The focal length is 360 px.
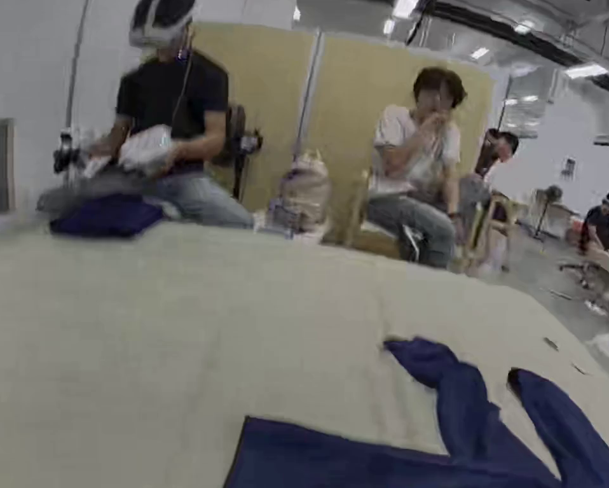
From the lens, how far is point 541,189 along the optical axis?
6.60 meters

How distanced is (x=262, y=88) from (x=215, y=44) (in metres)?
0.40

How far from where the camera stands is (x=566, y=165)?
254.16 inches

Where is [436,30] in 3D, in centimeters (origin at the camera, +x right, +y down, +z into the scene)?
(236.7, -437.9, 621.5)

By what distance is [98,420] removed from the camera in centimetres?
33.9

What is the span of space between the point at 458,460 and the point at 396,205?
131.5 centimetres

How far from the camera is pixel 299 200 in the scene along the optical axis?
1.91 m

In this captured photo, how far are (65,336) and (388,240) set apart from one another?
4.368 ft

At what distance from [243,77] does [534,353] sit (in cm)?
193.6

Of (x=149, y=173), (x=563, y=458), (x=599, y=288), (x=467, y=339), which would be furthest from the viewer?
(x=599, y=288)

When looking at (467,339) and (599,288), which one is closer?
(467,339)

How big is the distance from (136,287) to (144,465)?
43.4cm

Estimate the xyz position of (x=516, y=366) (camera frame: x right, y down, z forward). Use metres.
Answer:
(0.412, 0.219, 0.589)

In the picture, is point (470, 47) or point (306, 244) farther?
point (470, 47)

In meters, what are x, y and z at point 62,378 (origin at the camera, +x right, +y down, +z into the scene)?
(-0.329, 0.154, 0.392)

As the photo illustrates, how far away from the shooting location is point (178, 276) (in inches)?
29.27

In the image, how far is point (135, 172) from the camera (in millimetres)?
1284

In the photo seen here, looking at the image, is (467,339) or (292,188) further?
(292,188)

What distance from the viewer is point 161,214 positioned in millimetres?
1146

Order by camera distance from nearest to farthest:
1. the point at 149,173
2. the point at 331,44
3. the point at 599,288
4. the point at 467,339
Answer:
the point at 467,339 < the point at 149,173 < the point at 331,44 < the point at 599,288

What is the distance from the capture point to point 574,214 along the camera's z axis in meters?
6.53

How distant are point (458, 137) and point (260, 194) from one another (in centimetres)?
109.7

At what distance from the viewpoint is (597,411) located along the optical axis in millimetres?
472
